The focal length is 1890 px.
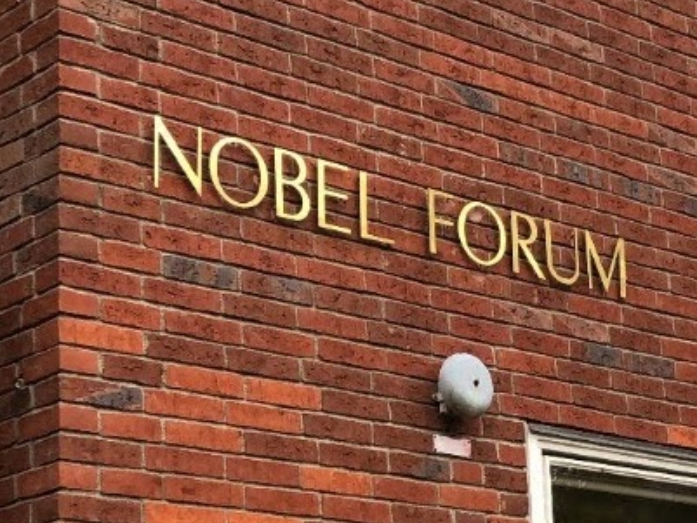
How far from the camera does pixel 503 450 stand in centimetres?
581

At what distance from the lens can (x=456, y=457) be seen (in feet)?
18.6

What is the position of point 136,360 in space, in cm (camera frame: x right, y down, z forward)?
(-56, 26, 500)

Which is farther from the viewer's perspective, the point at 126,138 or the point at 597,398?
the point at 597,398

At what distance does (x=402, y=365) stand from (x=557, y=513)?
31.1 inches

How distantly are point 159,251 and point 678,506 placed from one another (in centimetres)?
223

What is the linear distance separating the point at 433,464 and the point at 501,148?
115 centimetres

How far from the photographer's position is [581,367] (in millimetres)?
6133

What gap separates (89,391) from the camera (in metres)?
4.88

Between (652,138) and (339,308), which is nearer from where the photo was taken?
(339,308)

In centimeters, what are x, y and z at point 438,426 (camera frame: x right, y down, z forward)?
(27, 49, 566)

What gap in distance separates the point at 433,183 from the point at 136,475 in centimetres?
152

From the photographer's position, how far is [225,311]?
5.25 metres

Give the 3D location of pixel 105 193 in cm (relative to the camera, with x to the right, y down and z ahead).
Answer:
(-65, -18, 507)

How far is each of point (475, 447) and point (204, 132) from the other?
1278mm

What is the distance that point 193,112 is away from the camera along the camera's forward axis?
17.5 feet

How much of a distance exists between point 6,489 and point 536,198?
2.13m

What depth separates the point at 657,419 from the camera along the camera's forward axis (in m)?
6.29

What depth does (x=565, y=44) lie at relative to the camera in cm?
650

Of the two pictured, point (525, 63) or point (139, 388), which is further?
point (525, 63)

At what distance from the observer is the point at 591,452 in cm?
606
